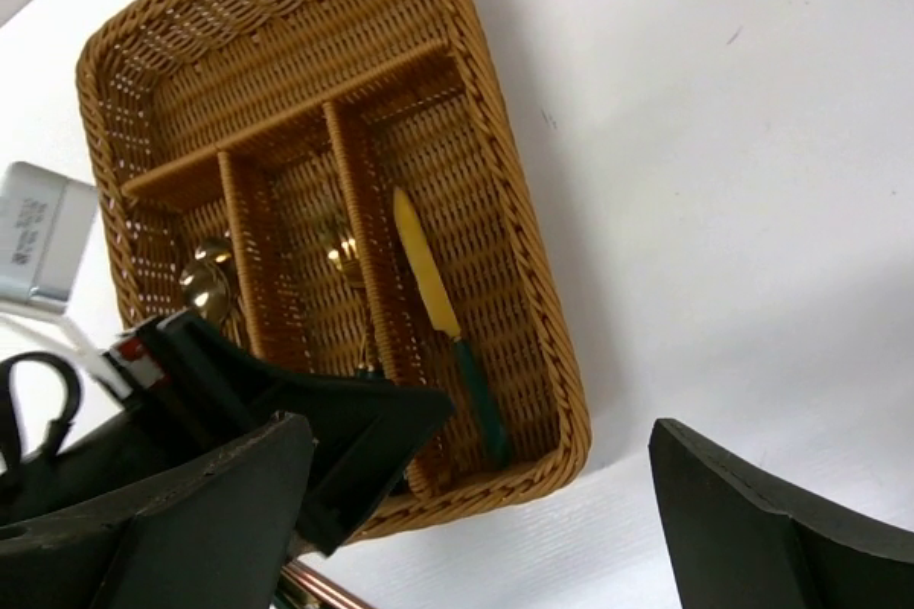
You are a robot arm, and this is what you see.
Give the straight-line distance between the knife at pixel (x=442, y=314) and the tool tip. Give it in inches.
The fingertips are 9.7 in from the knife at pixel (x=442, y=314).
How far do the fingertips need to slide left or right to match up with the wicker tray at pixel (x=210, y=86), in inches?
Estimate: 8.7 in to the left.
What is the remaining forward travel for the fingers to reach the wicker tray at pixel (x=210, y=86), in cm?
Close to 37.4 cm.
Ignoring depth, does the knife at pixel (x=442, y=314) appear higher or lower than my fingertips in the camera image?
The knife at pixel (x=442, y=314) is higher in the camera image.
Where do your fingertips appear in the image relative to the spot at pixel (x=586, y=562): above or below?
The fingertips appear above the spot at pixel (x=586, y=562) in the image.
